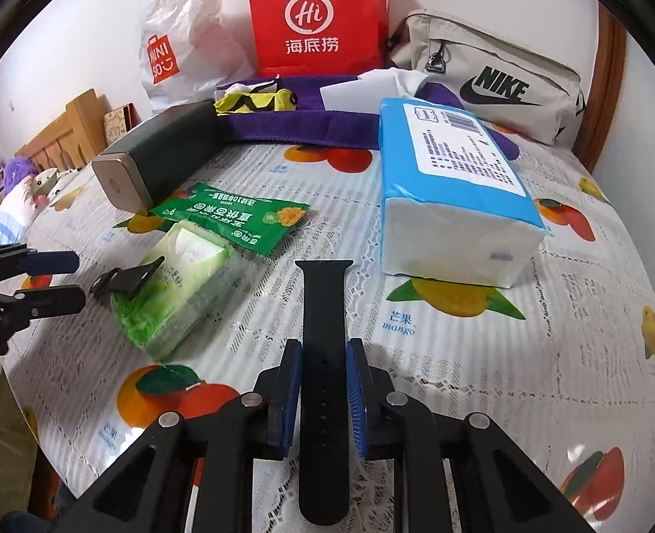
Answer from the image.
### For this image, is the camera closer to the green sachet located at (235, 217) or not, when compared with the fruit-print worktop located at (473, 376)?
No

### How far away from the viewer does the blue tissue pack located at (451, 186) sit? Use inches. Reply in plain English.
4.5 inches from the camera.

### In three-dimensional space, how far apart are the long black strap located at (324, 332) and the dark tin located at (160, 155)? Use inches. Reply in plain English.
roughly 8.0 inches

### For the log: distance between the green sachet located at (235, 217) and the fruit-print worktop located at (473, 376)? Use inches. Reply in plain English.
They're about 7.0 inches apart.

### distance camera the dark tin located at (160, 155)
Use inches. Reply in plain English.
7.5 inches, roughly.

